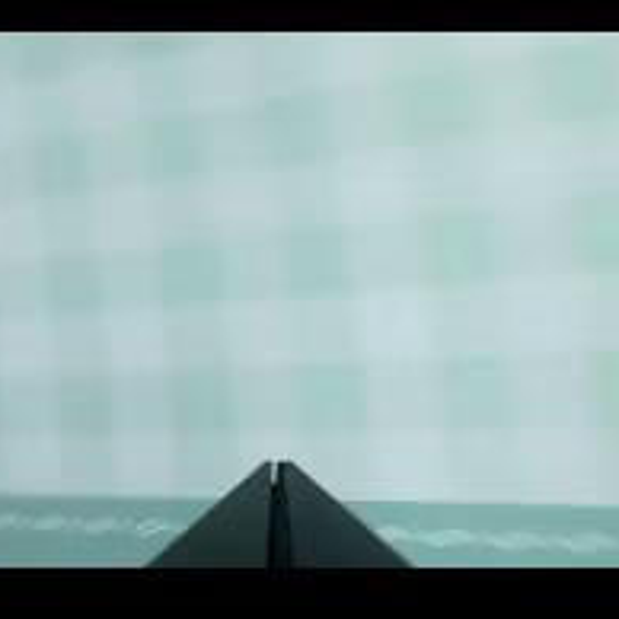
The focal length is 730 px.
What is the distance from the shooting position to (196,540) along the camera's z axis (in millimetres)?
139

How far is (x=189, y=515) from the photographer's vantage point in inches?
18.34

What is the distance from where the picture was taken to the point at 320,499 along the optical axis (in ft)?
0.541

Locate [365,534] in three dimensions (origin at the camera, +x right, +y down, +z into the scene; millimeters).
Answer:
(11, 45, 145)

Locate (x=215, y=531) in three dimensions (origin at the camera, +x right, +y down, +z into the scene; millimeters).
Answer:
(-19, 45, 144)

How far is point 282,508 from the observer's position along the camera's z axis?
0.169 metres

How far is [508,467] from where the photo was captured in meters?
0.426

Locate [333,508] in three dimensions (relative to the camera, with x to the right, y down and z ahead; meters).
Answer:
(0.005, 0.044, 0.159)

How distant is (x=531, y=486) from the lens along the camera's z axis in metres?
0.423

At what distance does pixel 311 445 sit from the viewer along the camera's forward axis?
1.479 ft

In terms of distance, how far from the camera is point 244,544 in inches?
5.45

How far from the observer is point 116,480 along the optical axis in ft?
1.571
